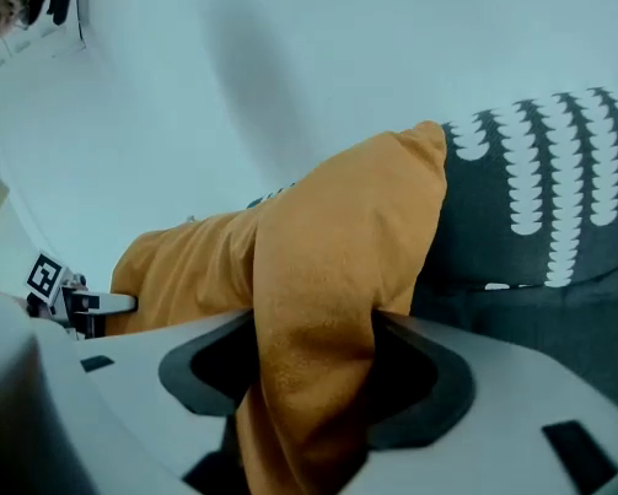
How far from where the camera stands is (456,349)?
0.161 ft

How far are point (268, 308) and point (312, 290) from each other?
0.85 inches

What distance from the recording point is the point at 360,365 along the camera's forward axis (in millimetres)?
82

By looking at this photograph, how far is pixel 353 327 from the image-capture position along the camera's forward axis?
0.080m

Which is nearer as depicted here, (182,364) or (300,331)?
(182,364)

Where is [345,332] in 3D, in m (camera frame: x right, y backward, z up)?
(0.016, -0.080, -0.038)

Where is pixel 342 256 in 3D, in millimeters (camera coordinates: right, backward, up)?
(15, -82, -4)

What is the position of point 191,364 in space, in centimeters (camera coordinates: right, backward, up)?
(-3.6, -4.9, -3.7)

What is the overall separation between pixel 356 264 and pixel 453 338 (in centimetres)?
5.0

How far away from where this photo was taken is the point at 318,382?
79 millimetres

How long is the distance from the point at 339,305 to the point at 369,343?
0.025 m

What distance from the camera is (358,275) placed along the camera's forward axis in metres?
0.082

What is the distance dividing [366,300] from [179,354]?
0.244 ft

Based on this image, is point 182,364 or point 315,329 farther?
point 315,329

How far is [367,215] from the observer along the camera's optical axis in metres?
0.087

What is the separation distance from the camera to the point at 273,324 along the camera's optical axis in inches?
3.09

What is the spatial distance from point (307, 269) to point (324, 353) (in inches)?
1.56

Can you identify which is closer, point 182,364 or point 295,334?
point 182,364

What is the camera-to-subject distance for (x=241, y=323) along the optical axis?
7.7 cm

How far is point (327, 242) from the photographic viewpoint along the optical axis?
3.29 inches
